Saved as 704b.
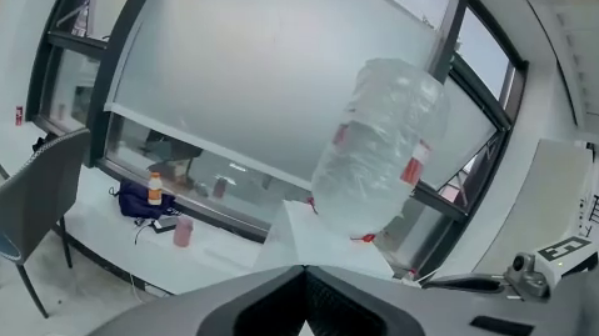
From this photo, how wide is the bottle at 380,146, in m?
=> 0.225 metres
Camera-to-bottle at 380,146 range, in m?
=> 0.388 metres
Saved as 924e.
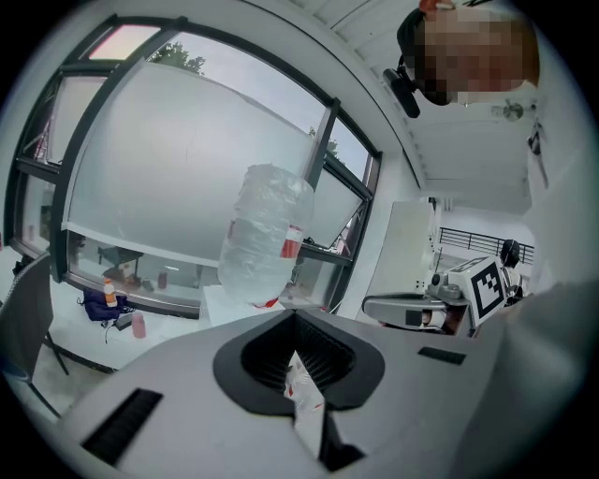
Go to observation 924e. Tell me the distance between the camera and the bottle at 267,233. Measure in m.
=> 0.389 metres
